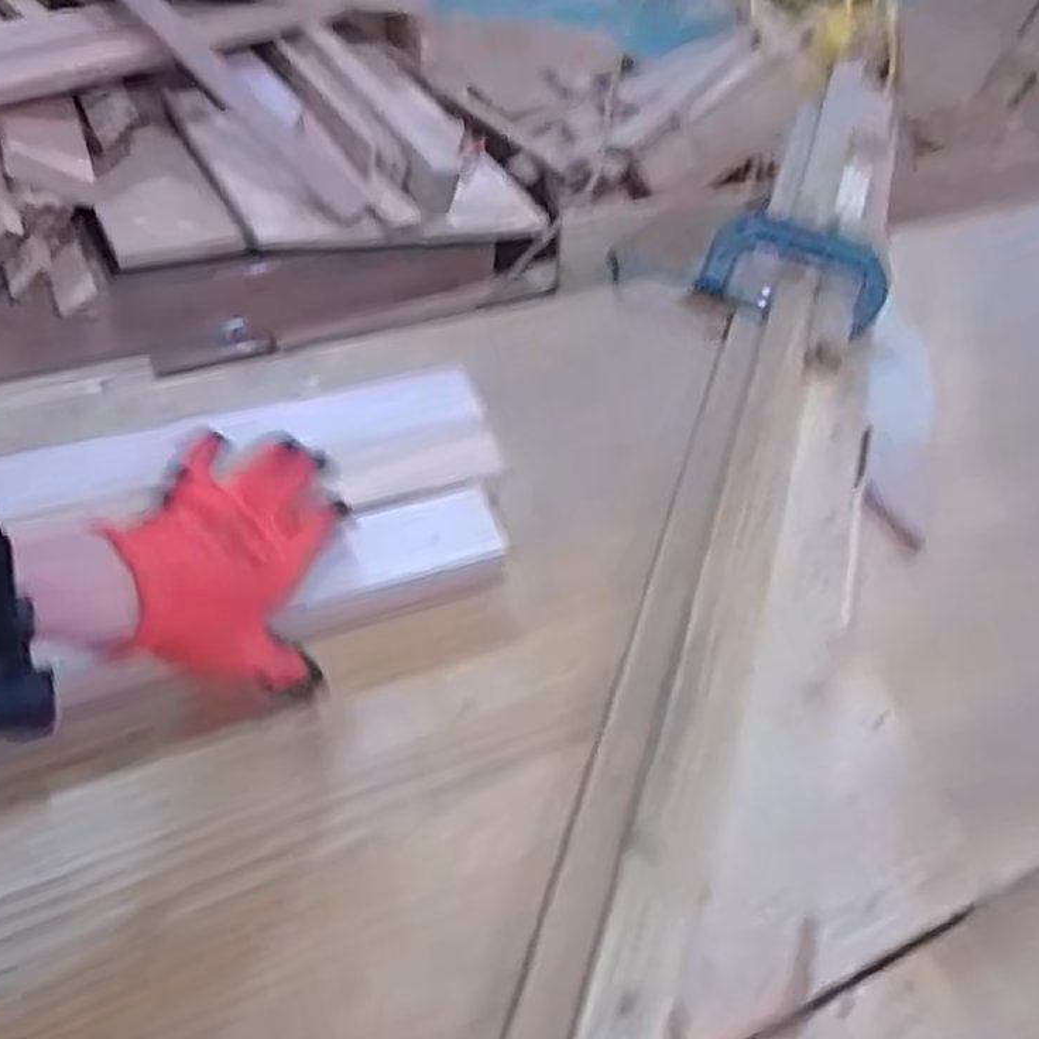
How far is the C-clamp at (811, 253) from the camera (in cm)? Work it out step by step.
Edge pixels: (709, 244), (887, 298)
Actual size ~ 18.0 cm
Size in the image = sqrt((887 - 709)**2 + (298 - 244)**2) = 186 px
Focal length ~ 850 px
Distance = focal length * actual size / size in the image = 850 * 18.0 / 186 = 82.3 cm
